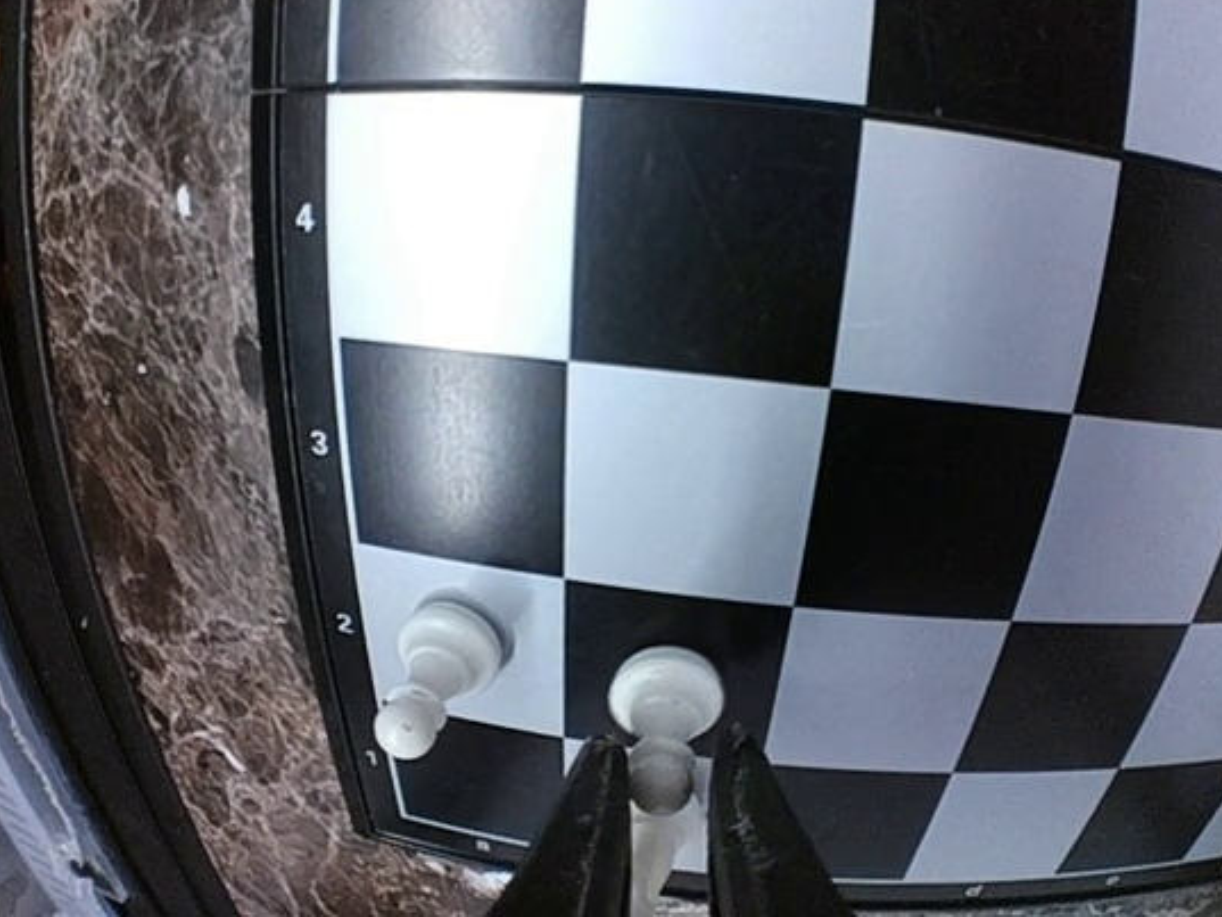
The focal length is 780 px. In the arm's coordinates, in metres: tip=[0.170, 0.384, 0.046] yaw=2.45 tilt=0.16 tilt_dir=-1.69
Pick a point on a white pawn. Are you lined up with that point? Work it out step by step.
White pawn: at (665, 695)
Going straight down, the gripper lands at: (674, 726)
Offset right in the image ≈ -0.001 m
Offset up in the image ≈ 0.004 m
Image right, in the arm's axes = (cos(yaw), sin(yaw)) = (cos(2.45), sin(2.45)) = (-0.770, 0.638)
Image up, in the arm's axes = (-sin(yaw), cos(yaw)) = (-0.638, -0.770)
Move = offset right × image right + offset up × image up = -0.001 × (-0.770, 0.638) + 0.004 × (-0.638, -0.770) = (-0.002, -0.004) m
Target = tip + move = (0.170, 0.384) + (-0.002, -0.004) = (0.168, 0.380) m
Length of the move = √((-0.002)² + (-0.004)²) = 0.004 m
Lined up (within 0.02 m)? 0.004 < 0.02, so yes
